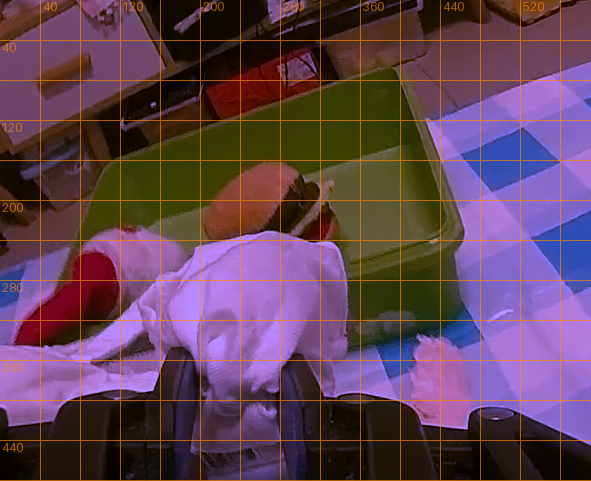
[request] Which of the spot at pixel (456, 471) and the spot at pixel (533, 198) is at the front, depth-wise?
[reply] the spot at pixel (456, 471)
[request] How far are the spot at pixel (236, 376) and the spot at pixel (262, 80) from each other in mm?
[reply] 1152 millimetres
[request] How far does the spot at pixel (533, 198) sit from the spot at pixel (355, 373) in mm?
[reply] 162 millimetres
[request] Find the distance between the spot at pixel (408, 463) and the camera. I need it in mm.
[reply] 78 millimetres
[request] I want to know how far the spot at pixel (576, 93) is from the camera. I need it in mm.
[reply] 456 millimetres
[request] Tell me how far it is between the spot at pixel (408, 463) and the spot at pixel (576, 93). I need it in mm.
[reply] 453 millimetres
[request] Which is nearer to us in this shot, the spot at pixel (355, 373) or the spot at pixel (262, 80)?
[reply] the spot at pixel (355, 373)
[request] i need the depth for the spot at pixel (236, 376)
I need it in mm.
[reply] 132 millimetres
